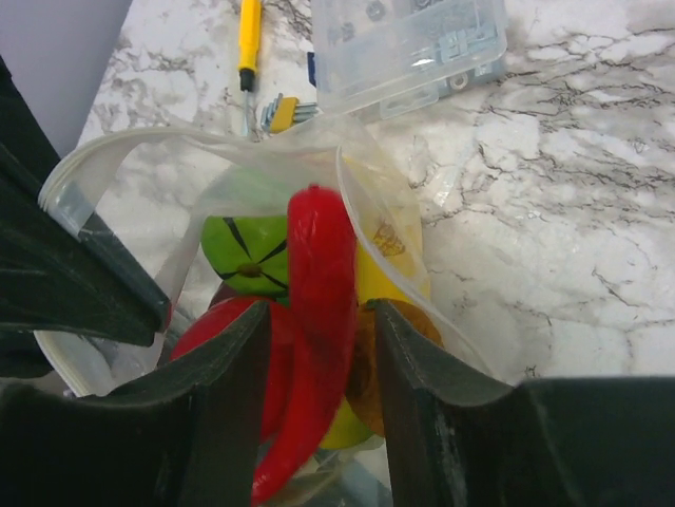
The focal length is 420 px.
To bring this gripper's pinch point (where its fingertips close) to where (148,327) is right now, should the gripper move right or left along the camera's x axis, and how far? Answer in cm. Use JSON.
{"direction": "left", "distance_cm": 5.4}

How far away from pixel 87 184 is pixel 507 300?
241 mm

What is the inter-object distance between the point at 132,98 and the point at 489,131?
44.2 cm

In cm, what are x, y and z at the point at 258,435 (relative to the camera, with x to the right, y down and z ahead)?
(-2.2, 4.9, 11.1)

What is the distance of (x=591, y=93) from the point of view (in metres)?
0.258

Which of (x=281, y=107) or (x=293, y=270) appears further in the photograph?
(x=281, y=107)

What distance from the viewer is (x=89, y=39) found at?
1.866ft

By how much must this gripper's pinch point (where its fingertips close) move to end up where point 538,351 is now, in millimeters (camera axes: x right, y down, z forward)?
(129, 40, 106)

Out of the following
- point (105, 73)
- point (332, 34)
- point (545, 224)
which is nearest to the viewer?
point (545, 224)

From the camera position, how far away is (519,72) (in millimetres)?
282

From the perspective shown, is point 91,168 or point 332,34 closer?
point 91,168

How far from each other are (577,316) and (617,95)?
0.450 ft

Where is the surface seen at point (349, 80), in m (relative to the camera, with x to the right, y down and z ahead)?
(0.007, -0.134, 0.317)

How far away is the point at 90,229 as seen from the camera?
0.117 meters

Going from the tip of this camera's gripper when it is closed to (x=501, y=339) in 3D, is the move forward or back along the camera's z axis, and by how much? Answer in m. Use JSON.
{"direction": "forward", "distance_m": 0.118}

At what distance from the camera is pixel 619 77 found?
25.1 cm

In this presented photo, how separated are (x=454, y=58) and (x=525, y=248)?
0.136 metres

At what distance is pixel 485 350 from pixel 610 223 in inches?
4.24

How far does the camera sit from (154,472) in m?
0.057

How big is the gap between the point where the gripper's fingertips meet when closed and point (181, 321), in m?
0.312

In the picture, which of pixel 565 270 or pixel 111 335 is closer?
pixel 111 335

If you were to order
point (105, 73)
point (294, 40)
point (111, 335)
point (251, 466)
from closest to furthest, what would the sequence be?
point (251, 466) → point (111, 335) → point (294, 40) → point (105, 73)

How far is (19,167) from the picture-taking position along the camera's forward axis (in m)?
0.106

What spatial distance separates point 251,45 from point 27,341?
33.7 cm

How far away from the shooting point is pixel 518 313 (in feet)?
0.866

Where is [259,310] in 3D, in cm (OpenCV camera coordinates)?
(-2.6, 1.7, 13.2)

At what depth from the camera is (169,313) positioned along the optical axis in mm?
138
